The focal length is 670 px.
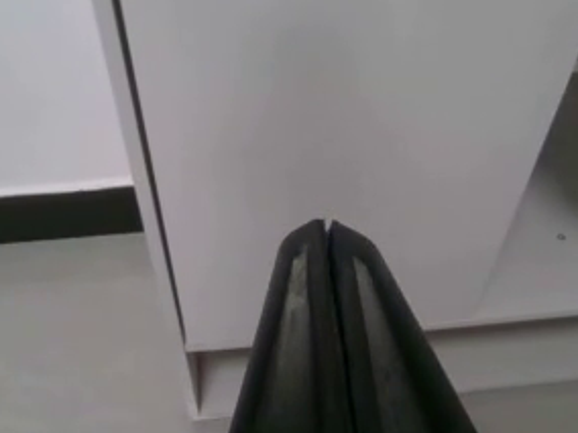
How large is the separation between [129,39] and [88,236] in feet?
1.526

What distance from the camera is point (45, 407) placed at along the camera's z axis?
0.613 meters

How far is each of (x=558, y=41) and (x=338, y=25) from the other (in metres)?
0.119

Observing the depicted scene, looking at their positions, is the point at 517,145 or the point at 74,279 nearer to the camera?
the point at 517,145

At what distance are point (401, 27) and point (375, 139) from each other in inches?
2.69

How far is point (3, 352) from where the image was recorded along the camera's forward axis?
25.54 inches

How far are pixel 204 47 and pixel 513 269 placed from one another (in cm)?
35.3

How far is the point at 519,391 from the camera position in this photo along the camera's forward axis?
0.646 meters

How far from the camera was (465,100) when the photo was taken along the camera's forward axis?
0.372 m

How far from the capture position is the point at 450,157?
0.401m

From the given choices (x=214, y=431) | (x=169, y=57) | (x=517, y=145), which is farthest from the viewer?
(x=214, y=431)

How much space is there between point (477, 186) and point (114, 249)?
44.6 cm

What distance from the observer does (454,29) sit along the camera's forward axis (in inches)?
13.36

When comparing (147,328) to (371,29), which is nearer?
(371,29)

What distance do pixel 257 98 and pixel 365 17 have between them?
0.221ft

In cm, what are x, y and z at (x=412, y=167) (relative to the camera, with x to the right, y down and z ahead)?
(7.2, -2.8, 40.3)

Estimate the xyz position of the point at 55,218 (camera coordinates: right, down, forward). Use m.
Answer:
(-0.260, 0.003, 0.722)

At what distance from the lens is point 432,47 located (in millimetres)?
346

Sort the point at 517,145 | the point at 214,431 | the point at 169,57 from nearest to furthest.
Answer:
the point at 169,57
the point at 517,145
the point at 214,431

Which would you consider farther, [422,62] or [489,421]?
[489,421]

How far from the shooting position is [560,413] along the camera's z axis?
63.1 centimetres

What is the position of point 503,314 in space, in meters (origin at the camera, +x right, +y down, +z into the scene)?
(0.171, 0.080, 0.534)

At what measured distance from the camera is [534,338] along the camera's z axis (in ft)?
2.170
